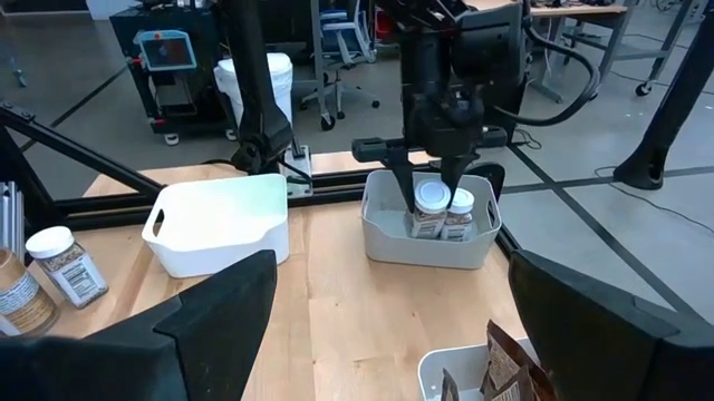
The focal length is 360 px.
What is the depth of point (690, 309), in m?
1.441
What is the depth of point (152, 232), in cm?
49.2
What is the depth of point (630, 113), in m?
3.015
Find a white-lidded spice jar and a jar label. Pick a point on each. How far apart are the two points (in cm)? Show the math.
White-lidded spice jar: at (60, 255), depth ≈ 43.5 cm
Jar label: at (78, 279), depth ≈ 46.0 cm
Gap in the image plane ≈ 3.4 cm
Depth gap = 46.0 − 43.5 = 2.5 cm
Distance = √(gap in the image plane² + depth gap²) = √(3.4² + 2.5²) = 4.2 cm
